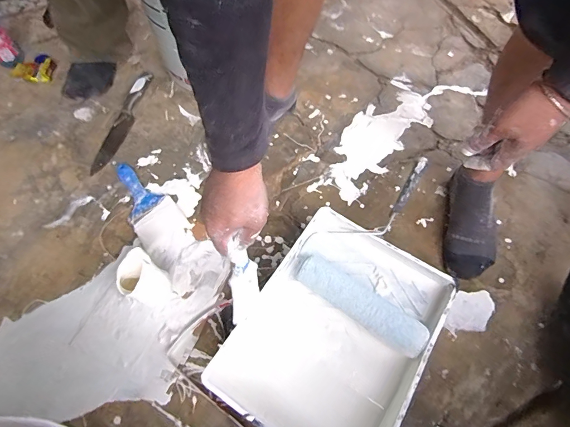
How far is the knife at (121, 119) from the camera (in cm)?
89.5
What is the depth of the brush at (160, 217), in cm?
78.1
